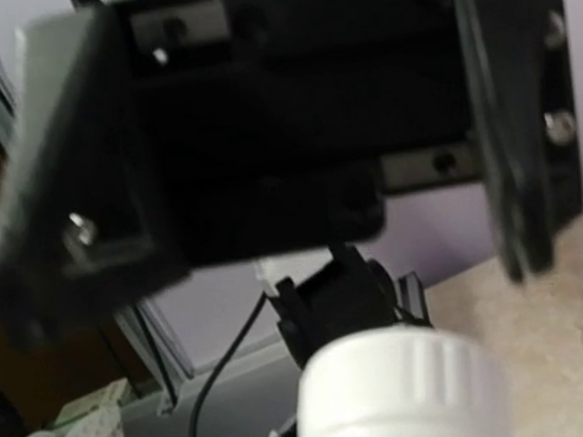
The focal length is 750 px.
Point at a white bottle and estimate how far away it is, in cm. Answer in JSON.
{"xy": [402, 411], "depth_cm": 8.6}
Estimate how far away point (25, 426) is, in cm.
84.7
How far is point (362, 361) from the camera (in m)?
0.093
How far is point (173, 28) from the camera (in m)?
0.170
